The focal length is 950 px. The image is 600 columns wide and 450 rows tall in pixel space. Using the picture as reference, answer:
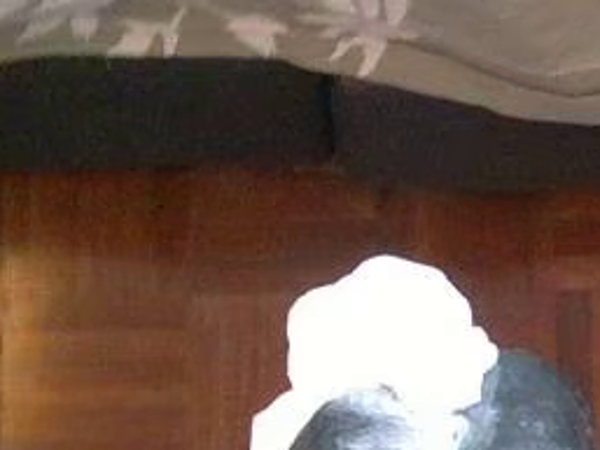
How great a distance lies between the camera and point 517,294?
70.4cm

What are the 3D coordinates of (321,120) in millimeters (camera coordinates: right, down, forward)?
(14, -66, 620)

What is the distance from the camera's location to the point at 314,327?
0.102m

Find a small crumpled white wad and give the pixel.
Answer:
(388, 329)

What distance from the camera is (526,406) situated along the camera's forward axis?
81 mm

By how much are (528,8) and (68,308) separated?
43.5 cm

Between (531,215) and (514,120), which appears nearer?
(514,120)

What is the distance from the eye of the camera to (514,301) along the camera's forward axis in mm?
703

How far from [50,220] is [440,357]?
662 mm

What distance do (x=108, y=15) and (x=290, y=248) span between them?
1.030 ft

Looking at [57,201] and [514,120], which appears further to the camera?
[57,201]

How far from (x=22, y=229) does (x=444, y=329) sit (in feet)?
2.184

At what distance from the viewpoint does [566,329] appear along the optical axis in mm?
698

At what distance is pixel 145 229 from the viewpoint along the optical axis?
71.9 cm

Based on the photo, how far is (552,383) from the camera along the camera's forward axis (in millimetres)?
87

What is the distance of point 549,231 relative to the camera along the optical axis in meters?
0.709

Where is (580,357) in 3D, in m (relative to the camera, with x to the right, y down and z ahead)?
(0.214, 0.102, 0.695)
